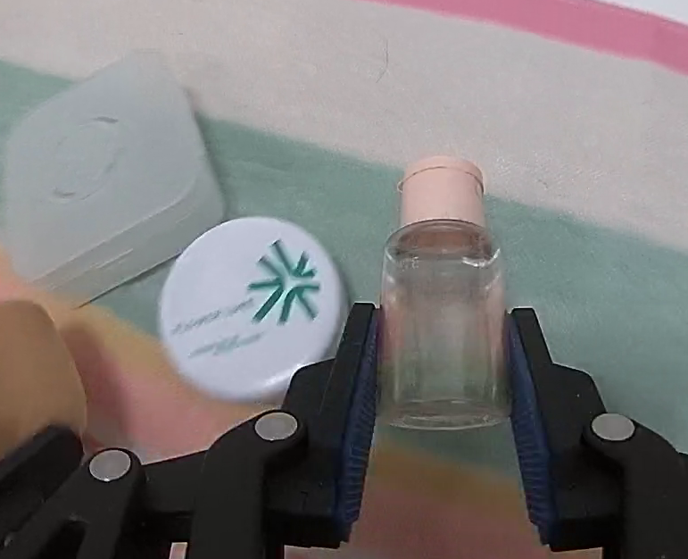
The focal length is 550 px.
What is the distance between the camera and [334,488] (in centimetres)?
7.6

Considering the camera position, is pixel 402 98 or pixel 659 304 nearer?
pixel 659 304

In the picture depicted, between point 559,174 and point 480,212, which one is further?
point 559,174

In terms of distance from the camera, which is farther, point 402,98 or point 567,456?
point 402,98

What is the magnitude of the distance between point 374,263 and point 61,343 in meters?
0.099

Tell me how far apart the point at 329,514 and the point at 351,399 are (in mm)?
23

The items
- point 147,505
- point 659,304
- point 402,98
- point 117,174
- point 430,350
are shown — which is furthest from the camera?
point 402,98

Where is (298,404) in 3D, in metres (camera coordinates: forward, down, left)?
(0.091, 0.021, 0.008)

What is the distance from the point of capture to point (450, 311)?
10.4cm

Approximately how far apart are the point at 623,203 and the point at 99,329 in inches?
7.18

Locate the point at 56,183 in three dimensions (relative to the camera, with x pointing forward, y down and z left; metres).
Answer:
(0.174, -0.029, 0.103)

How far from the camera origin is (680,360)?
141 millimetres

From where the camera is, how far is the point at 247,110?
0.669 feet

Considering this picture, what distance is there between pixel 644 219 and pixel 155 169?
159 millimetres

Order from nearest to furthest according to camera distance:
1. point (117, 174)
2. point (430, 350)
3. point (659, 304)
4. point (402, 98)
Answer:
point (430, 350), point (659, 304), point (117, 174), point (402, 98)

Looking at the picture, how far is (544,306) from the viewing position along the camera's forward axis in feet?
0.511

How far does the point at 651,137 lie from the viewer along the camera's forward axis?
170 mm

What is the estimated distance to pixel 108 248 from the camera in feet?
0.538

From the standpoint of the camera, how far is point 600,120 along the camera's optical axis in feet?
0.578

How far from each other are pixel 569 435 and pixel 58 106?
205mm

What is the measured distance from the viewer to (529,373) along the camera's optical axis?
0.299 ft

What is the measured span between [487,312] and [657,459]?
0.046m

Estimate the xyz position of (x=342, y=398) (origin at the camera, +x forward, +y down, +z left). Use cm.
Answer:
(9.0, 2.0, 0.1)
